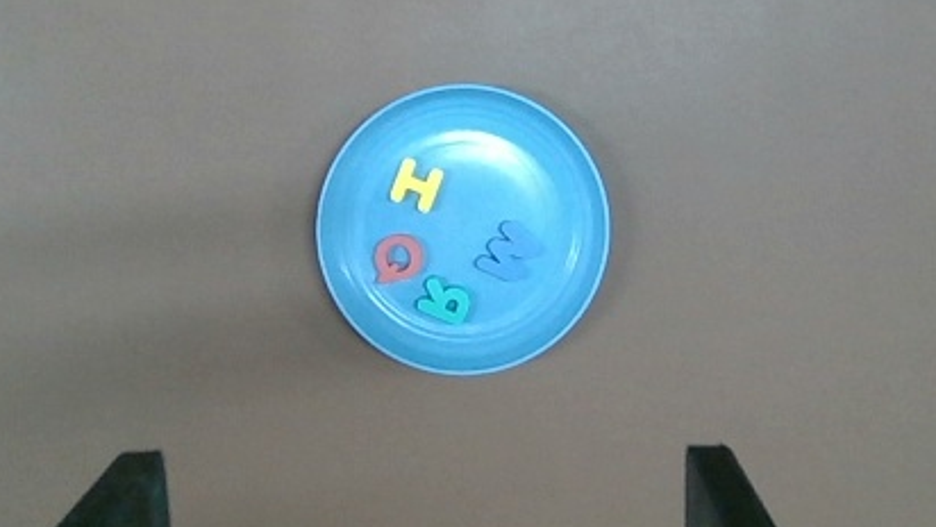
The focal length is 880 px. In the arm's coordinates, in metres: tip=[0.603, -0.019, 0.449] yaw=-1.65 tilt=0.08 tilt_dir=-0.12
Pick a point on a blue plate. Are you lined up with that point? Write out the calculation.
Blue plate: pixel (464, 203)
Going straight down, the gripper lands at: (463, 200)
Gap right in the picture ≈ 0.001 m
Gap up in the picture ≈ -0.002 m
Picture right, in the arm's axes = (cos(yaw), sin(yaw)) = (cos(-1.65), sin(-1.65)) = (-0.079, -0.997)
Picture up, in the arm's axes = (-sin(yaw), cos(yaw)) = (0.997, -0.079)
Move = gap right · picture right + gap up · picture up = 0.001 · (-0.079, -0.997) + (-0.002) · (0.997, -0.079) = (-0.002, -0.001) m
New position = tip + move = (0.603, -0.019) + (-0.002, -0.001) = (0.601, -0.020) m
Length of the move = √((-0.002)² + (-0.001)²) = 0.002 m
Lined up (within 0.02 m)? 0.002 < 0.02, so yes
